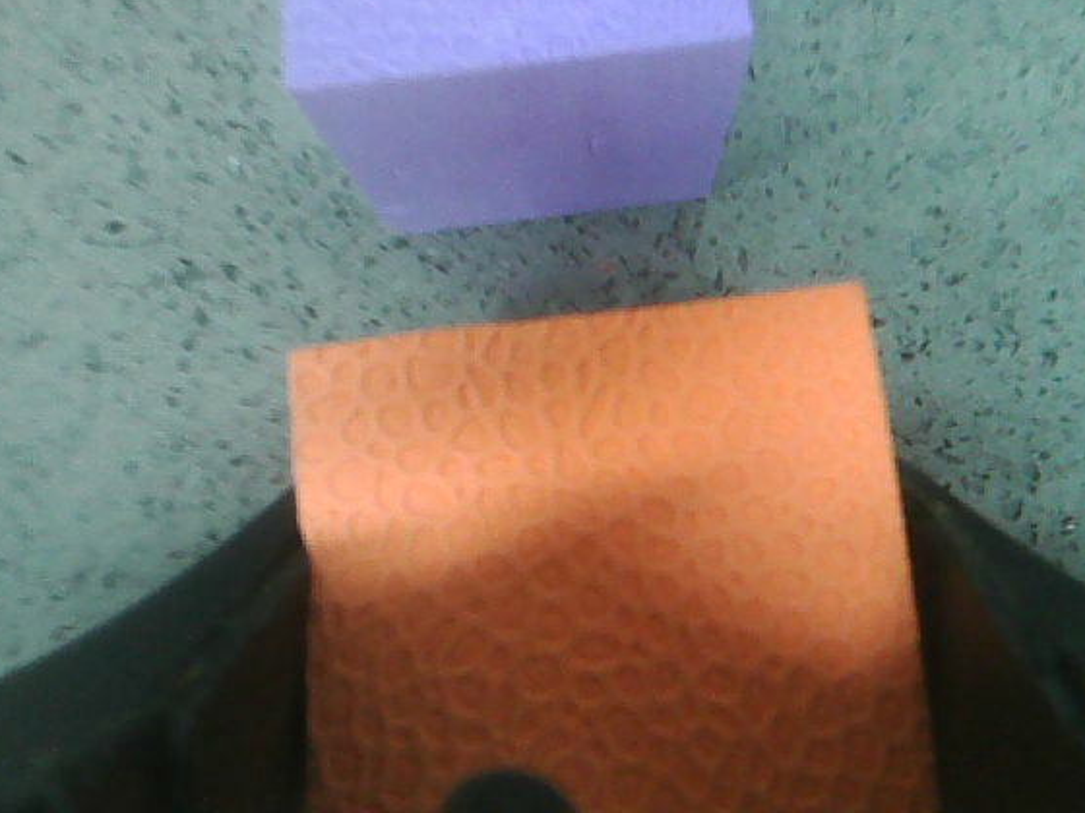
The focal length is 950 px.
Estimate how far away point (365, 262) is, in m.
0.177
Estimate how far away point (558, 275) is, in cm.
17.6
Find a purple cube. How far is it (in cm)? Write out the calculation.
Location: (518, 49)
Opposite edges: (285, 58), (746, 58)
Apparent span = 746 − 285 = 461 px
True span ≈ 6.0 cm
Depth = focal length × true span / apparent span = 950 × 6.0 / 461 = 12.4 cm
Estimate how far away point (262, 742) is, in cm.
8.2
